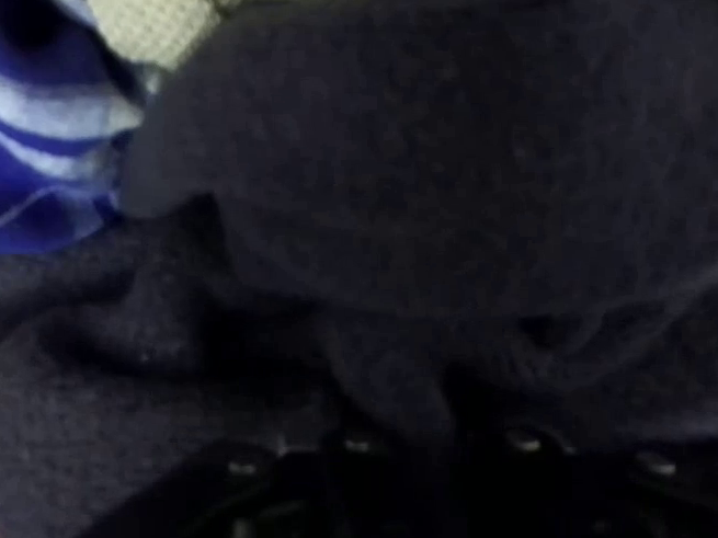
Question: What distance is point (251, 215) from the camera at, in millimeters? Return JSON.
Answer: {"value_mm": 122}

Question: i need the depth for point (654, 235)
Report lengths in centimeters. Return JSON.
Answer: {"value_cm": 12.1}

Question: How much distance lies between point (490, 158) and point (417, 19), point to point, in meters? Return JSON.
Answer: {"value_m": 0.021}

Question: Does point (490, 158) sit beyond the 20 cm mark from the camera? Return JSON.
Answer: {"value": false}

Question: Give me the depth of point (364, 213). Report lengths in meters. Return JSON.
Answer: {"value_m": 0.116}

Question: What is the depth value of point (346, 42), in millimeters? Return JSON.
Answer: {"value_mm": 111}

